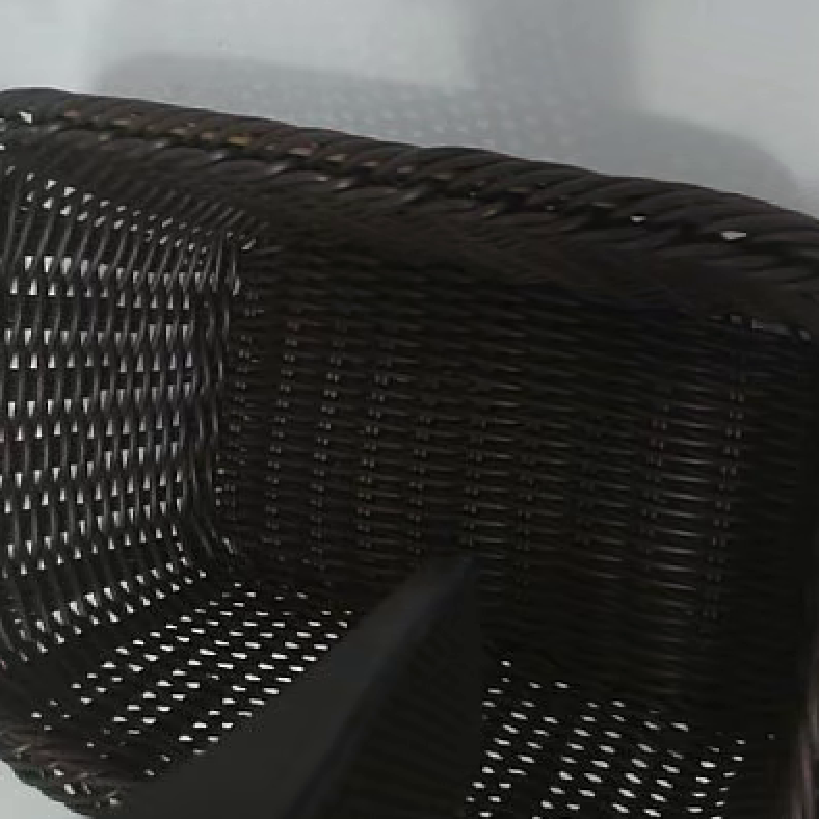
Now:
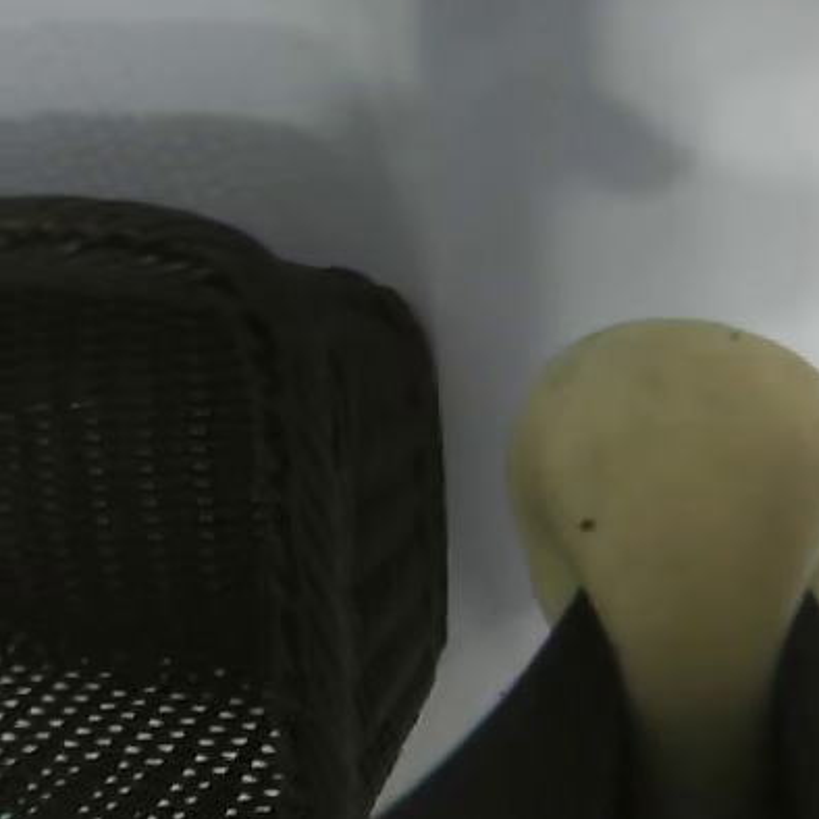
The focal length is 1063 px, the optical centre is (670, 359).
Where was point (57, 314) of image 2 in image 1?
[480, 315]
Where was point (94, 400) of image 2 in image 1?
[504, 403]
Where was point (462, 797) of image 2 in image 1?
on the gripper
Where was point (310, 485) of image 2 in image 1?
out of view
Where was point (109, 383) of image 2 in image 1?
[522, 389]
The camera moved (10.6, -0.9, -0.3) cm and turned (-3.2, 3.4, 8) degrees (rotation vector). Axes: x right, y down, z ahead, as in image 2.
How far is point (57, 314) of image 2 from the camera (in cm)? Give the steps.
Same point in image 1: (480, 315)
Lens distortion: small
Without the rotation = (480, 315) rotated by (3.2, -3.4, -8) degrees = (405, 286)
Disparity in x = 405 - 57 = 348 px
Pixels from centre = 405 - 670 = -265 px
Depth = (focal length * move right - pixels from centre * move ahead) / disparity = (1063 * 10.6 - (-265) * (-0.3)) / 348 = (11267.8 - 79.5) / 348 = 11188.3 / 348 = 32.2 cm
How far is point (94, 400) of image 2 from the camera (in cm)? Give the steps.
Same point in image 1: (504, 403)
Lens distortion: small
Without the rotation = (504, 403) rotated by (3.2, -3.4, -8) degrees = (443, 371)
Disparity in x = 443 - 94 = 349 px
Pixels from centre = 443 - 670 = -227 px
Depth = (focal length * move right - pixels from centre * move ahead) / disparity = (1063 * 10.6 - (-227) * (-0.3)) / 349 = (11267.8 - 68.1) / 349 = 11199.7 / 349 = 32.1 cm
